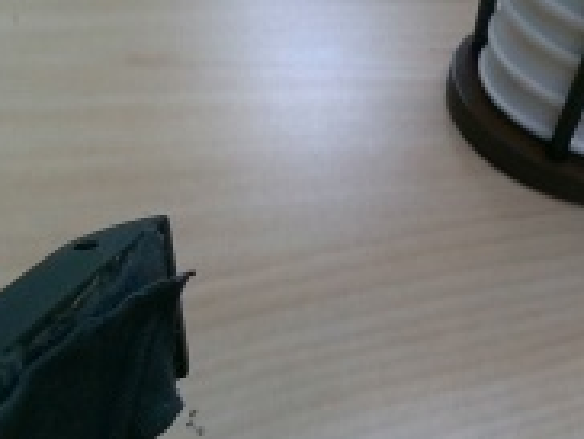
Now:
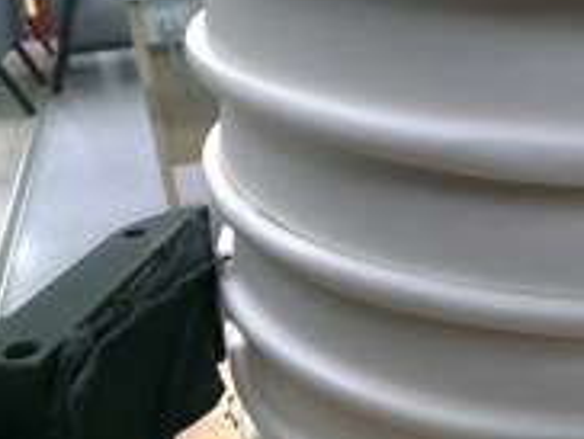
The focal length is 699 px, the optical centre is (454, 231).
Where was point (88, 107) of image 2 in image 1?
out of view
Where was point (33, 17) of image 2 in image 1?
out of view
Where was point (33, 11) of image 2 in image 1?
out of view
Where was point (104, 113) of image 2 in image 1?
out of view
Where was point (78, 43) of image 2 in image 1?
out of view
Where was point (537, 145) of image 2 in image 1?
out of view
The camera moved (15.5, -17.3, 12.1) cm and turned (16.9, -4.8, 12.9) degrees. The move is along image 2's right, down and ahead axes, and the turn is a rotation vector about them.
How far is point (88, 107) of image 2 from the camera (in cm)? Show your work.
In image 1: out of view, so can't triangulate
Estimated depth ~ 291.7 cm
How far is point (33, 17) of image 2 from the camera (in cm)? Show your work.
In image 1: out of view, so can't triangulate
Estimated depth ~ 329.7 cm
